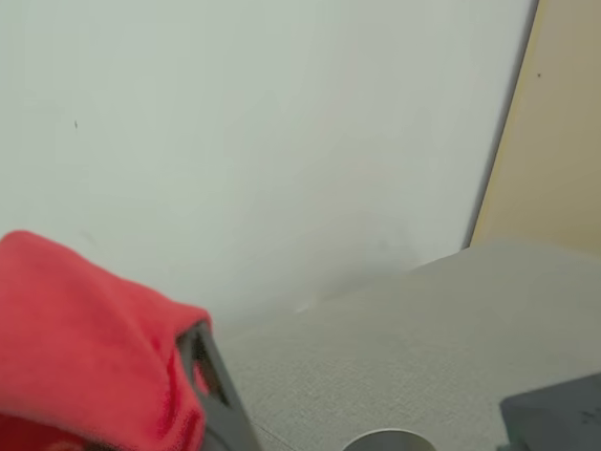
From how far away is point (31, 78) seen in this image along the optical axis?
586mm

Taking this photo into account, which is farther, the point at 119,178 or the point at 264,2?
the point at 264,2

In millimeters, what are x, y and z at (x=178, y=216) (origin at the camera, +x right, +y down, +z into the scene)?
(-198, -17, 839)

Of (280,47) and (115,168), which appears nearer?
(115,168)

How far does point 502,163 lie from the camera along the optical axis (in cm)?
167.6

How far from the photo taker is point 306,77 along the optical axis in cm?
101.2

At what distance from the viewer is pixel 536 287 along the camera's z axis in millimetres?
978

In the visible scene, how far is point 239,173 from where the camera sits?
0.932 meters

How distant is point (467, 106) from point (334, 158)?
600 mm

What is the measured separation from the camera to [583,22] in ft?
5.013

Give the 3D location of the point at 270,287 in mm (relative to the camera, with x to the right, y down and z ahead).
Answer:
(-63, 131, 1096)

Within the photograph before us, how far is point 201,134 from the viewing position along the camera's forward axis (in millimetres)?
835

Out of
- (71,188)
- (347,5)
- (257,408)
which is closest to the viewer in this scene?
(257,408)

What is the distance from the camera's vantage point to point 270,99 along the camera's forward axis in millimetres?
946

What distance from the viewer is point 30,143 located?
60.2 centimetres

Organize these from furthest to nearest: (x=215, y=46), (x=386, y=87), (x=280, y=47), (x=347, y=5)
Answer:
1. (x=386, y=87)
2. (x=347, y=5)
3. (x=280, y=47)
4. (x=215, y=46)

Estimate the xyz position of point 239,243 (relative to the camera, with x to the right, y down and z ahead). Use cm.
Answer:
(-11.3, 3.3, 98.1)

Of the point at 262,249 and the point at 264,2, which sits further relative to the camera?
the point at 262,249

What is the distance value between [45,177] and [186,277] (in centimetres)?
33.0

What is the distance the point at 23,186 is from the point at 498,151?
1430mm

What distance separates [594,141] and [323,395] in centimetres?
124.5

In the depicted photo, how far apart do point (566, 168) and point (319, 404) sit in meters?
1.250

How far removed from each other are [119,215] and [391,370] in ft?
1.414
